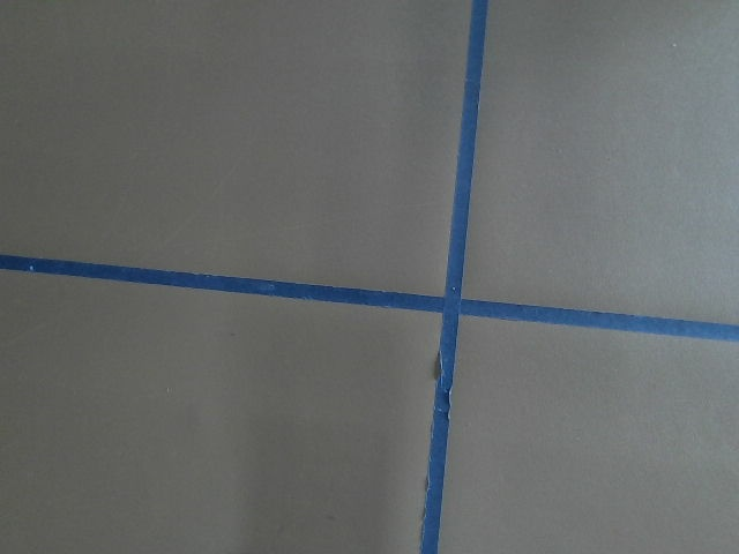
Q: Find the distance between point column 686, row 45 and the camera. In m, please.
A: 0.345
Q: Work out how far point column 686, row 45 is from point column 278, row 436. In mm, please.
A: 366
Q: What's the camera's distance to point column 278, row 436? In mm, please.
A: 344
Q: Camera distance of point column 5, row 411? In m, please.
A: 0.361
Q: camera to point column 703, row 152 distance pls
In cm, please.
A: 33.7
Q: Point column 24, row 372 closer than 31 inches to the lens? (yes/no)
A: yes
